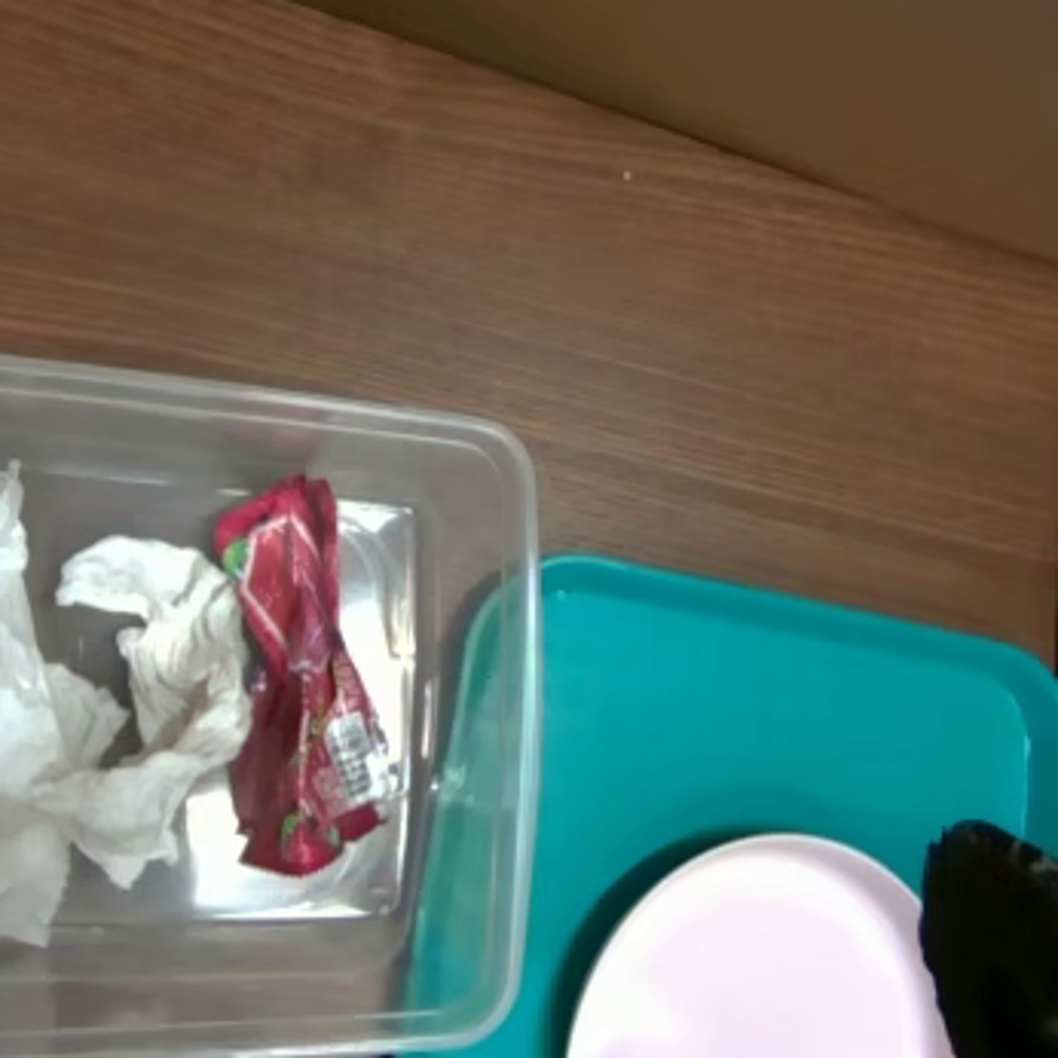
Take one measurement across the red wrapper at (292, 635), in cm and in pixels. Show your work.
Real span ~ 13.1 cm
Edges: (274, 490), (321, 866)
Apparent span = sqrt((321 - 274)**2 + (866 - 490)**2) = 379 px
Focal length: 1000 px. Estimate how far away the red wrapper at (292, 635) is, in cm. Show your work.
Depth = focal length * real span / apparent span = 1000 * 13.1 / 379 = 34.6 cm
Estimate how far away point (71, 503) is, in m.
0.362
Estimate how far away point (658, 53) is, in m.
0.426
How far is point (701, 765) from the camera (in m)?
0.428
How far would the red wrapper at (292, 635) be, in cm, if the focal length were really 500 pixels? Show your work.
Depth = focal length * real span / apparent span = 500 * 13.1 / 379 = 17.3 cm
